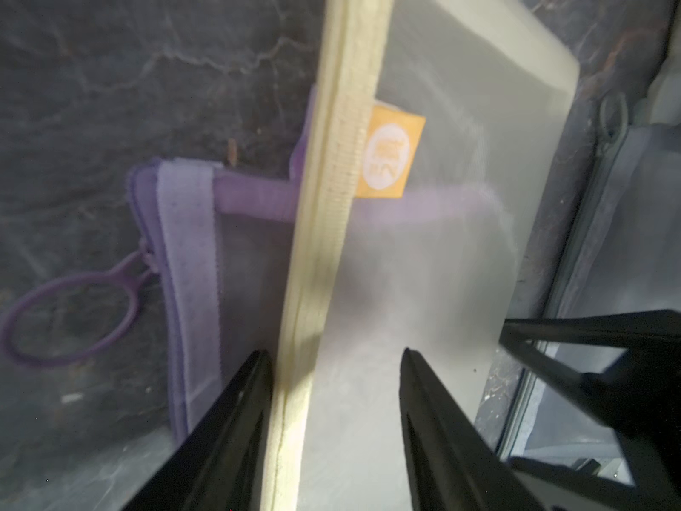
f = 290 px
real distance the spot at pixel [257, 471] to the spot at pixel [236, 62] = 101 mm
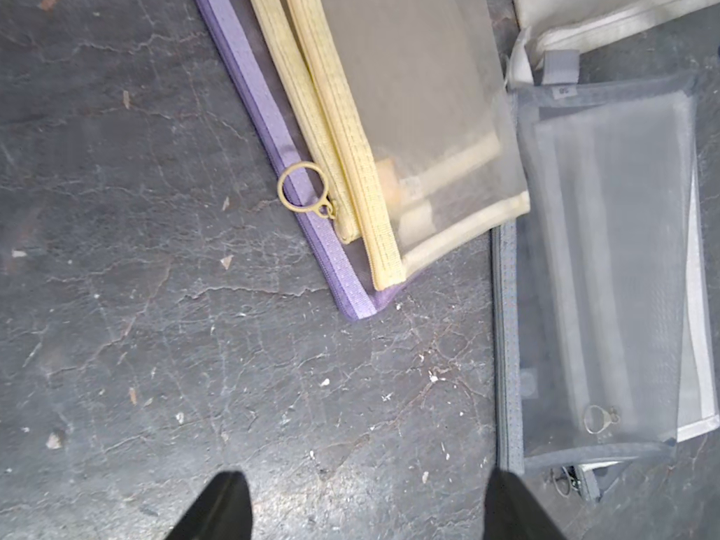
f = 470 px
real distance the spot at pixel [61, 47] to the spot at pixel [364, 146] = 129 mm
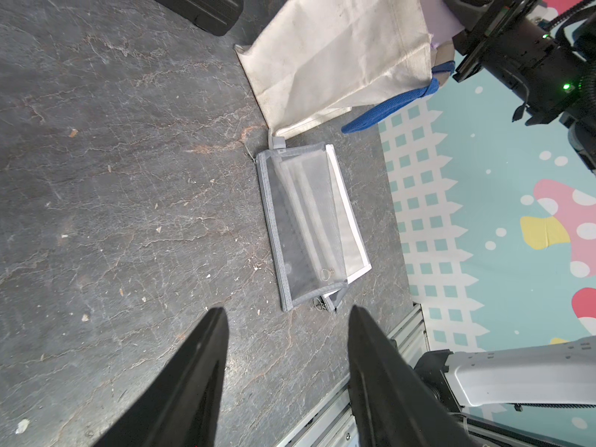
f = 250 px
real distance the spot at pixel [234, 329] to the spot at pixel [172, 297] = 89 mm
